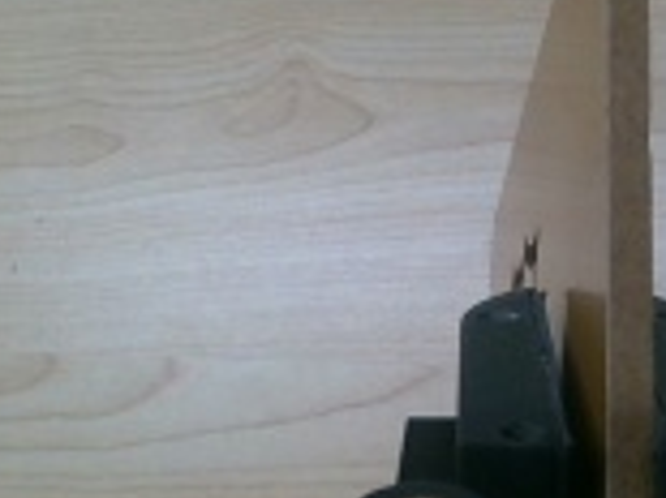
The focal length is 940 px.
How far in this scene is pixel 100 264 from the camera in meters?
0.249

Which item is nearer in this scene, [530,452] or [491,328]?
[530,452]

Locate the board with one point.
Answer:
[599, 229]

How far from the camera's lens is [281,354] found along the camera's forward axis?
22.7cm

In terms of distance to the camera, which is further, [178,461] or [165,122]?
[165,122]

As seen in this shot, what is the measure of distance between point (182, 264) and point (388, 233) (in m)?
0.053

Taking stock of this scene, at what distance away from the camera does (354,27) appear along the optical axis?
0.787 ft

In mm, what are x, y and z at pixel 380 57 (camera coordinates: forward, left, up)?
(236, -13, 47)

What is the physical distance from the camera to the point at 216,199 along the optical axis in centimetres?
24.2

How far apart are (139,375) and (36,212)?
0.054 m

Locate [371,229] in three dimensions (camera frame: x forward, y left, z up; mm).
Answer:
(226, -10, 4)

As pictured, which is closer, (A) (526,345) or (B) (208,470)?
(A) (526,345)

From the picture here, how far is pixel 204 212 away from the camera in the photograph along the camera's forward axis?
0.242m

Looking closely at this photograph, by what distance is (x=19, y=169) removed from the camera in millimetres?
264

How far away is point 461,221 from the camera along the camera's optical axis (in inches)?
8.60

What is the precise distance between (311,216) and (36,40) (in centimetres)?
9.6

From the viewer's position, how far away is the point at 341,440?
217 millimetres

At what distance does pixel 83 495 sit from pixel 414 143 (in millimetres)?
117
